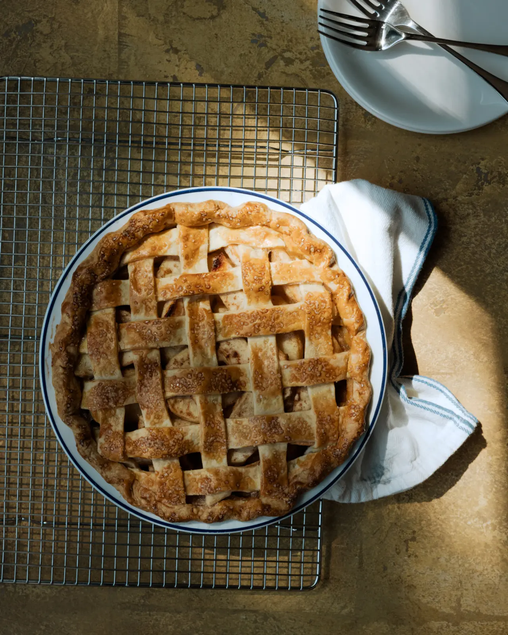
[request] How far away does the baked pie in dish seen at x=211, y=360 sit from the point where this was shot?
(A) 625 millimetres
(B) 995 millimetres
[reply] (A)
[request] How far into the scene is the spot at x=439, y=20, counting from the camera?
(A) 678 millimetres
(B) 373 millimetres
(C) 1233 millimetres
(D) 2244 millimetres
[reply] (A)
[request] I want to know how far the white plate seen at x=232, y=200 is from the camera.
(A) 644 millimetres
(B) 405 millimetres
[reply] (A)
